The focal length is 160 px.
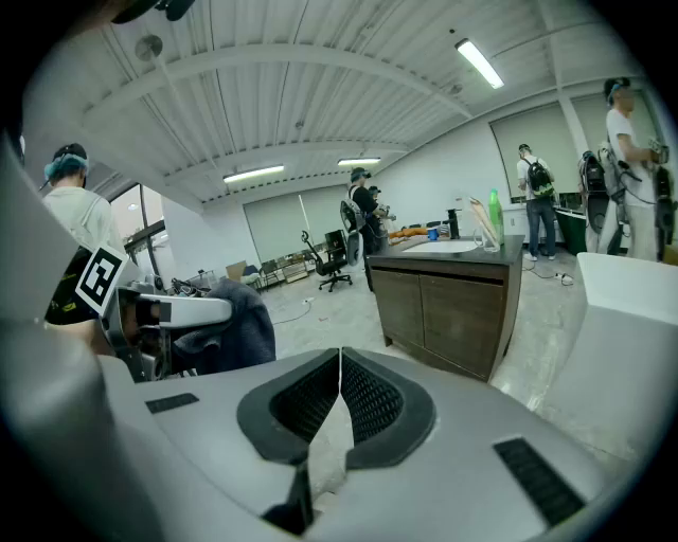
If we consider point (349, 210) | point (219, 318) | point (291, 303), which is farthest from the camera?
point (291, 303)

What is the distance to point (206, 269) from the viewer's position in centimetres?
368.1

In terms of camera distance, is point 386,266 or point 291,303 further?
point 291,303

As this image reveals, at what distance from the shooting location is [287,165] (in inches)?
133.90

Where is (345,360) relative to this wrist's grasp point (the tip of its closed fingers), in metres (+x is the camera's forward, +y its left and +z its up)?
(-0.011, -0.011, -0.004)

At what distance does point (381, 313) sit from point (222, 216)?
4.792 metres

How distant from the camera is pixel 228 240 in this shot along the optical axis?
3.927 metres

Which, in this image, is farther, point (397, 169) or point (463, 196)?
point (397, 169)

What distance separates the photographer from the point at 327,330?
1670 mm

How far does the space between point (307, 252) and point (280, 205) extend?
5.374ft

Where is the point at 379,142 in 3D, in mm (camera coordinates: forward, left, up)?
(3270, -993, 3181)

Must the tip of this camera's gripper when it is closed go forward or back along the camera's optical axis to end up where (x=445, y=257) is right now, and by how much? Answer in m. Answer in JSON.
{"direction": "forward", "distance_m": 0.460}

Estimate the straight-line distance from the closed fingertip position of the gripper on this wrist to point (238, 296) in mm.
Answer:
118

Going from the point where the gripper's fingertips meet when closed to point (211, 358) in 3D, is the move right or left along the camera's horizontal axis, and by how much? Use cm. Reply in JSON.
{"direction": "left", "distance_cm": 13.2}

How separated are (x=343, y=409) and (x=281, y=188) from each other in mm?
5149

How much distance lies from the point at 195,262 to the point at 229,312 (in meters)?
5.088

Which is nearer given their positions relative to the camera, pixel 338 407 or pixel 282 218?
pixel 338 407

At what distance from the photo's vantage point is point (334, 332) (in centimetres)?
160.6

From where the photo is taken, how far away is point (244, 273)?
3969mm

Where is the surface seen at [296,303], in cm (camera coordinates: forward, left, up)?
(268.7, 74.6, -55.1)

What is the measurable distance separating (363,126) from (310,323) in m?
3.669

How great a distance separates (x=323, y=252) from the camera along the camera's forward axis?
3359mm

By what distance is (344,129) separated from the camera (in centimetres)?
253.6

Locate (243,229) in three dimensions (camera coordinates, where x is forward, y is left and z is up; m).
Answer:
(4.081, 2.726, 1.197)

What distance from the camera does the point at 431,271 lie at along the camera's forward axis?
0.660 meters

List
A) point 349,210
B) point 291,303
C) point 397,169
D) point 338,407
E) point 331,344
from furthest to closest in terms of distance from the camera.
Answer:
point 397,169 > point 291,303 > point 349,210 > point 331,344 > point 338,407

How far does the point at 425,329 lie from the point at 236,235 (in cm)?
484.6
